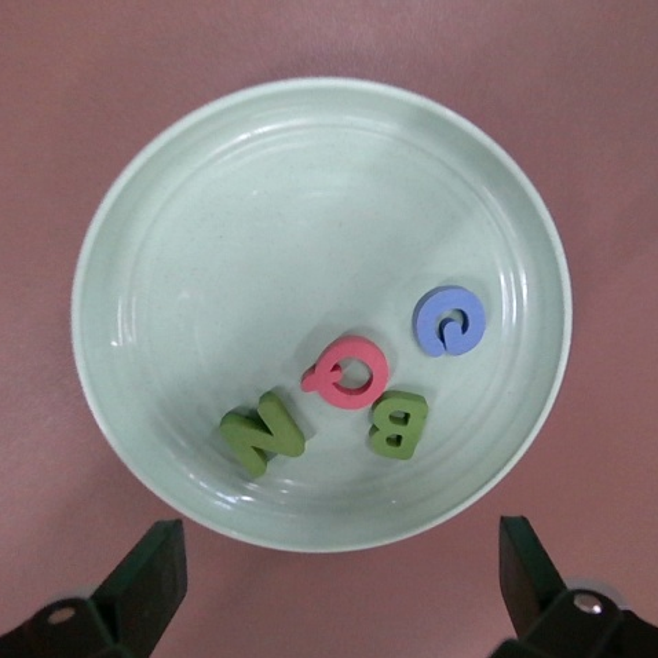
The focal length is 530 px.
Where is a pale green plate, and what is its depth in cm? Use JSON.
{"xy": [321, 314], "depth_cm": 23.2}
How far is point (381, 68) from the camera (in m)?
0.207
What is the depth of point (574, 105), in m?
0.218
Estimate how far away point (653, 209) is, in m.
0.236
